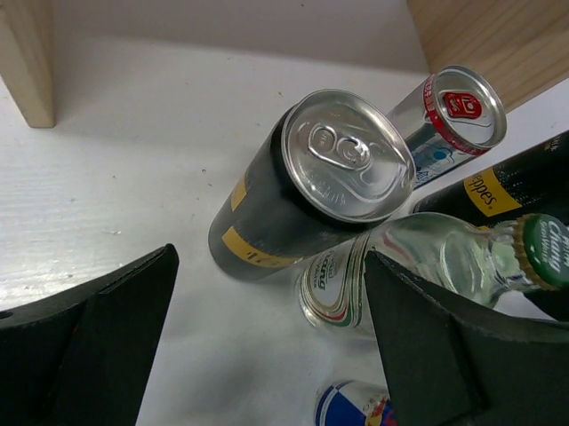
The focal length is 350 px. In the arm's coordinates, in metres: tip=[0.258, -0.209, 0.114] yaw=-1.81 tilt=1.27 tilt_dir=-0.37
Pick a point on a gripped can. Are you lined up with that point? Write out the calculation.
Gripped can: at (331, 172)
Where the gripper would land if lowered straight down: (215, 290)
Gap right in the picture ≈ 0.009 m
Gap up in the picture ≈ 0.024 m
Picture right, in the arm's axes = (cos(yaw), sin(yaw)) = (cos(-1.81), sin(-1.81)) = (-0.237, -0.972)
Picture up, in the arm's axes = (-sin(yaw), cos(yaw)) = (0.972, -0.237)
Move = gap right × picture right + gap up × picture up = 0.009 × (-0.237, -0.972) + 0.024 × (0.972, -0.237) = (0.021, -0.014) m
New position = tip + move = (0.258, -0.209) + (0.021, -0.014) = (0.279, -0.223) m
Distance to move = √(0.021² + (-0.014)²) = 0.025 m
Lined up (within 0.02 m)? 0.025 ≥ 0.02, so no
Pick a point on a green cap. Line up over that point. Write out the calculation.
Green cap: at (542, 244)
Where the gripper would land if lowered straight down: (215, 290)
Gap right in the picture ≈ 0.081 m
Gap up in the picture ≈ -0.001 m
Picture right, in the arm's axes = (cos(yaw), sin(yaw)) = (cos(-1.81), sin(-1.81)) = (-0.237, -0.972)
Picture up, in the arm's axes = (-sin(yaw), cos(yaw)) = (0.972, -0.237)
Move = gap right × picture right + gap up × picture up = 0.081 × (-0.237, -0.972) + (-0.001) × (0.972, -0.237) = (-0.020, -0.078) m
New position = tip + move = (0.258, -0.209) + (-0.020, -0.078) = (0.238, -0.287) m
Distance to move = √((-0.020)² + (-0.078)²) = 0.081 m
Lined up already (within 0.02 m)? 0.081 ≥ 0.02, so no
